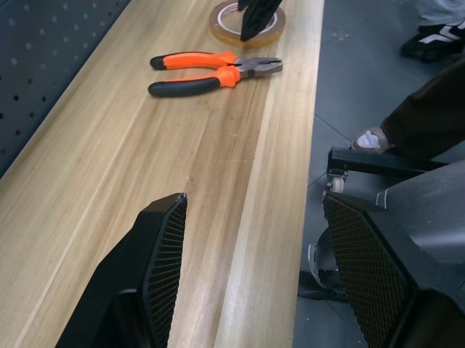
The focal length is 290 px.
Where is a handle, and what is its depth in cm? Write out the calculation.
Pixel: (184, 59)
Opposite edges: (150, 61), (236, 59)
Size in pixels = √((236 − 150)² + (61 − 59)²) = 86 px
True size ≈ 10.4 cm
Distance = focal length × true size / size in pixels = 290 × 10.4 / 86 = 35.1 cm
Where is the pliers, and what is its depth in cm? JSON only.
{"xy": [235, 69], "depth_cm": 32.2}
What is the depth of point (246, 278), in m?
0.22
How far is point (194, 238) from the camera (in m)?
0.23
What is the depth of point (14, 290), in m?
0.22
